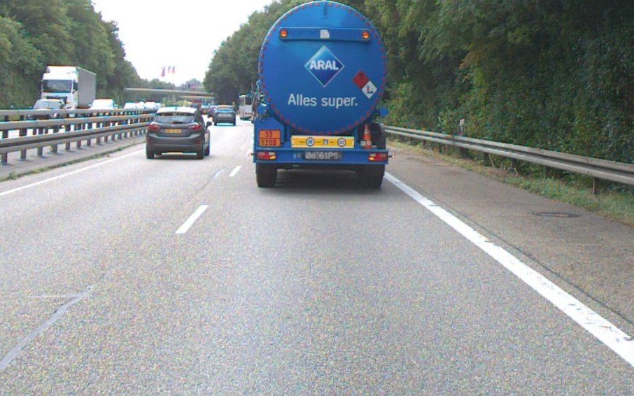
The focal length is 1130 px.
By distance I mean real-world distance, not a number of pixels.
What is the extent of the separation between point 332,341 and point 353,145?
40.5 feet

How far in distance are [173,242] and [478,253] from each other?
11.4ft

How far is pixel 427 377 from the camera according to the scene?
22.0 ft

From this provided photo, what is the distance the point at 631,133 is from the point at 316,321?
60.1ft

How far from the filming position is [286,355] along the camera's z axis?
7.17 meters

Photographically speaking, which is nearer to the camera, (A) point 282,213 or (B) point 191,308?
(B) point 191,308

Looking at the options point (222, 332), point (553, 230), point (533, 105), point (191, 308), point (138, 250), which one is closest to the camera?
point (222, 332)

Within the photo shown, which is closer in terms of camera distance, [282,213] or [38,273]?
[38,273]

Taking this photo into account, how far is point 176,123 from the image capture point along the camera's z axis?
3205 centimetres

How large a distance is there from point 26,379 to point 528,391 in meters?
2.81

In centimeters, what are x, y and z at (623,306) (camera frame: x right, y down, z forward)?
(248, 83, 918)

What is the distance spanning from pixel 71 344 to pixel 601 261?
6271 mm

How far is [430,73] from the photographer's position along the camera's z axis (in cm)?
6067

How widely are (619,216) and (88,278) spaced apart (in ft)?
29.3

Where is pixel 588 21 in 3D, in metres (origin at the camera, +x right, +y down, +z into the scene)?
(6.68, -4.13, 27.37)

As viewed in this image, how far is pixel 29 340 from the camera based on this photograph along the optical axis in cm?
748

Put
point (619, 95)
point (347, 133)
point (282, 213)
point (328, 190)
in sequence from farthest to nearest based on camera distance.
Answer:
point (619, 95)
point (328, 190)
point (347, 133)
point (282, 213)

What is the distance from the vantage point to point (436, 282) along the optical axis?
10198 mm

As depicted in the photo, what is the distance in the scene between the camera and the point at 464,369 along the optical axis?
22.5 feet

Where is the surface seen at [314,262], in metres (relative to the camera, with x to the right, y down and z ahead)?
(-0.02, 0.61, 11.41)

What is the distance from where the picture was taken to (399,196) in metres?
20.0

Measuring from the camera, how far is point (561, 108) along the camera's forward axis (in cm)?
3194

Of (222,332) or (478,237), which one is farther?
(478,237)
